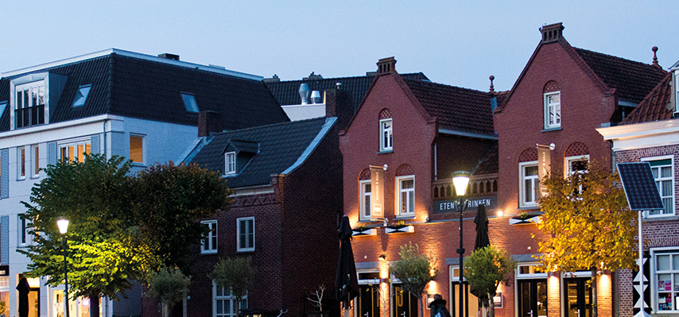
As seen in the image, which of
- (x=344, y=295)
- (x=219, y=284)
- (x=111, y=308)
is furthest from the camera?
(x=111, y=308)

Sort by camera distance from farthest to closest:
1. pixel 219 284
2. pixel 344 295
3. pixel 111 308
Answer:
pixel 111 308 → pixel 219 284 → pixel 344 295

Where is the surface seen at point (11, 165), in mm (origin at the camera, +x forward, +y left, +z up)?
(61539, 15509, -339)

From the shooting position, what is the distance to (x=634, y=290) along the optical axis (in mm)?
30619

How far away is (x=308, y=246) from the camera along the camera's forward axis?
4984cm

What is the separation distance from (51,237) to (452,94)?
15.2 metres

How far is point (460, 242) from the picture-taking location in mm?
29045

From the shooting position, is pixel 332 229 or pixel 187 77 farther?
pixel 187 77

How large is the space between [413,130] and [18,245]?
899 inches

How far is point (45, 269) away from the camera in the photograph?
43.0m

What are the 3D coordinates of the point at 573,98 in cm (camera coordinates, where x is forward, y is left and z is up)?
(4032, -722, 184)

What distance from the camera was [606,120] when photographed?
39173 millimetres

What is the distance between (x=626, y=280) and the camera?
37.6 meters

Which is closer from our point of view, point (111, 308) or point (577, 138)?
point (577, 138)

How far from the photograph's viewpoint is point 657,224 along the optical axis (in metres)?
36.6

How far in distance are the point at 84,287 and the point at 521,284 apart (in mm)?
14325

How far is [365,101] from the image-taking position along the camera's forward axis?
47.7m

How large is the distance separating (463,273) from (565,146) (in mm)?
5508

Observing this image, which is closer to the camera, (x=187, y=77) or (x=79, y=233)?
(x=79, y=233)

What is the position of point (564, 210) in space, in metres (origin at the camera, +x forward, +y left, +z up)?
(33.15, -5.71, -1.33)

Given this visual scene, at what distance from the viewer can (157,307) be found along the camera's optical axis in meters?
53.1

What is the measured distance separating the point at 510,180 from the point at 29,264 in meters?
25.1

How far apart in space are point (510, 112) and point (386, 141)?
6237mm
